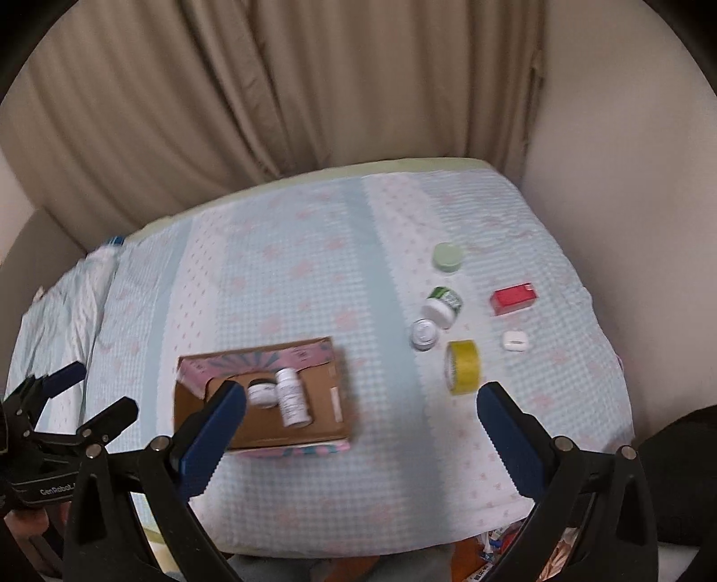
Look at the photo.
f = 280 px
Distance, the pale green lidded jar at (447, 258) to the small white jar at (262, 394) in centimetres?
Around 47.1 centimeters.
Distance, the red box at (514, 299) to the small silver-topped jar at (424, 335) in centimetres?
Around 21.8 centimeters.
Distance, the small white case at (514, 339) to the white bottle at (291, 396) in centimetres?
Around 45.1 centimeters.
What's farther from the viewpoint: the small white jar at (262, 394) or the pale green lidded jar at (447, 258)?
The pale green lidded jar.
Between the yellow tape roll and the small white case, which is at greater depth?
The small white case is more distant.
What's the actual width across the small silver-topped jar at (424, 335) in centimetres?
Just about 5.4 centimeters.
